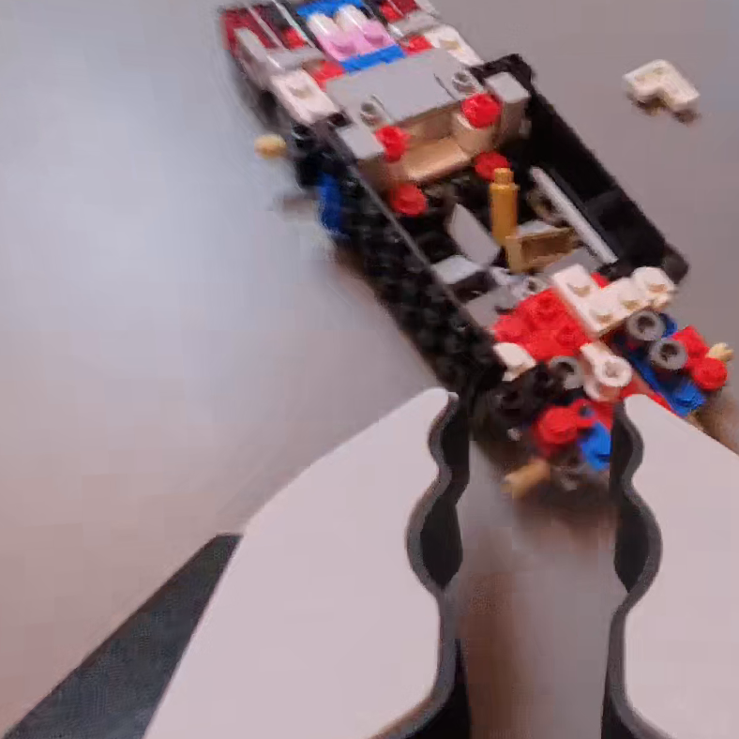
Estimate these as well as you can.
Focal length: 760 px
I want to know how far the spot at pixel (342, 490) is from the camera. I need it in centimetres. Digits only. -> 10.2
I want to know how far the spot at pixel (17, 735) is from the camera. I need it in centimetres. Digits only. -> 7.4
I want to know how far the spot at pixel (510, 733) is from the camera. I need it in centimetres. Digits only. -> 13.5
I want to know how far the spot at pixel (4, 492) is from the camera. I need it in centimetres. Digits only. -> 15.8
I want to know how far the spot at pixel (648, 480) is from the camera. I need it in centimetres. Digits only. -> 9.5
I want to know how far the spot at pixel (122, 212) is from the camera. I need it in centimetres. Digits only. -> 19.1
